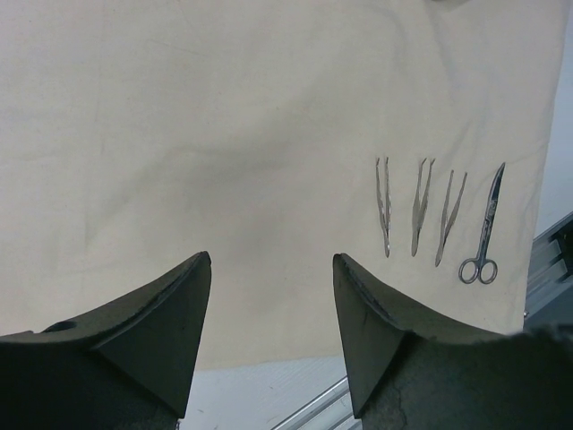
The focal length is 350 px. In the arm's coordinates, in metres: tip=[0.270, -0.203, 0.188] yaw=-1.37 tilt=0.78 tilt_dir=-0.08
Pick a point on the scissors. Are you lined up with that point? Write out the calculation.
Scissors: pixel (480, 262)
Spot straight below the gripper: (231, 211)
Error right in the picture ≈ 0.276 m
Error up in the picture ≈ -0.063 m
Picture right, in the arm's axes = (cos(yaw), sin(yaw)) = (cos(-1.37), sin(-1.37)) = (0.199, -0.980)
Picture up, in the arm's axes = (-sin(yaw), cos(yaw)) = (0.980, 0.199)
Move = error right × picture right + error up × picture up = 0.276 × (0.199, -0.980) + (-0.063) × (0.980, 0.199) = (-0.007, -0.283) m
Goal = tip + move = (0.270, -0.203) + (-0.007, -0.283) = (0.263, -0.486) m
Length of the move = √((-0.007)² + (-0.283)²) = 0.283 m
Lined up (within 0.02 m)? 0.283 ≥ 0.02, so no
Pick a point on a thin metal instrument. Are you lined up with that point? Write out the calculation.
Thin metal instrument: pixel (446, 223)
Spot straight below the gripper: (231, 211)
Error right in the picture ≈ 0.225 m
Error up in the picture ≈ -0.017 m
Picture right, in the arm's axes = (cos(yaw), sin(yaw)) = (cos(-1.37), sin(-1.37)) = (0.199, -0.980)
Picture up, in the arm's axes = (-sin(yaw), cos(yaw)) = (0.980, 0.199)
Move = error right × picture right + error up × picture up = 0.225 × (0.199, -0.980) + (-0.017) × (0.980, 0.199) = (0.028, -0.224) m
Goal = tip + move = (0.270, -0.203) + (0.028, -0.224) = (0.298, -0.427) m
Length of the move = √(0.028² + (-0.224)²) = 0.226 m
Lined up (within 0.02 m)? 0.226 ≥ 0.02, so no
